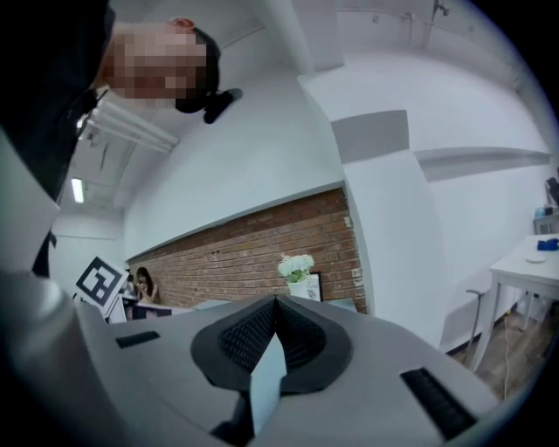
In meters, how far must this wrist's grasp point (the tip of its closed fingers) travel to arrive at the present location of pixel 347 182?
0.68

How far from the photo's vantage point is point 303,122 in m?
0.76

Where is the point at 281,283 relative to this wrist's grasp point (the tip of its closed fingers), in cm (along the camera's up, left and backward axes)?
(-32.9, -3.4, -76.5)

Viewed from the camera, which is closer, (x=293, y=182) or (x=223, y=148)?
(x=293, y=182)

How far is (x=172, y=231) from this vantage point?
1.22 meters

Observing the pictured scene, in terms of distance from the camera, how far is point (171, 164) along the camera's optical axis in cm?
140.0

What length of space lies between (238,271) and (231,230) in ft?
1.12

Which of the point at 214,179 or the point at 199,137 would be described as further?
the point at 199,137

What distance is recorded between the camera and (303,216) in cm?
85.6

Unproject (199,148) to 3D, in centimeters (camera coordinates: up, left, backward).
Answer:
(84.6, 83.3, -116.1)

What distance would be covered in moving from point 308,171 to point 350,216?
36.8 cm

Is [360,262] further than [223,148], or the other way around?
[223,148]

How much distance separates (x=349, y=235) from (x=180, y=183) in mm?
1685

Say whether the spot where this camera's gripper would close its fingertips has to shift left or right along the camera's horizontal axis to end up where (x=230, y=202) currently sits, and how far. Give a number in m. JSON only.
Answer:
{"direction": "left", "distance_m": 0.340}

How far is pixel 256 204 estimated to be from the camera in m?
0.83

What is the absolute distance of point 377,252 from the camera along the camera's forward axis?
20.00 inches

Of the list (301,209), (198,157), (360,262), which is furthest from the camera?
(198,157)

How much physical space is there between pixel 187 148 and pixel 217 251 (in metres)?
1.31

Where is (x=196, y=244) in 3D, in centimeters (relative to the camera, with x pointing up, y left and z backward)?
(-17.4, 83.4, -123.4)

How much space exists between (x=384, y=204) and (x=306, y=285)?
0.51 meters

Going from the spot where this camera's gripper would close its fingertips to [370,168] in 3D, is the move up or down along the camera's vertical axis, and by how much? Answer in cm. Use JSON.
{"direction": "up", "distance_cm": 34.5}

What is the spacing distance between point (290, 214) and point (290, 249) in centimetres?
23.6

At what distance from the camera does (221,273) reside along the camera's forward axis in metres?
1.08

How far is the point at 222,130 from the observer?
3.462 ft

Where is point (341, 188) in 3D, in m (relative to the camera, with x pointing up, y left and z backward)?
(0.254, -0.408, -0.772)

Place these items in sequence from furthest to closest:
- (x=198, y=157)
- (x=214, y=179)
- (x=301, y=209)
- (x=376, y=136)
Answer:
1. (x=198, y=157)
2. (x=214, y=179)
3. (x=301, y=209)
4. (x=376, y=136)

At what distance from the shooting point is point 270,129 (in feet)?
2.79
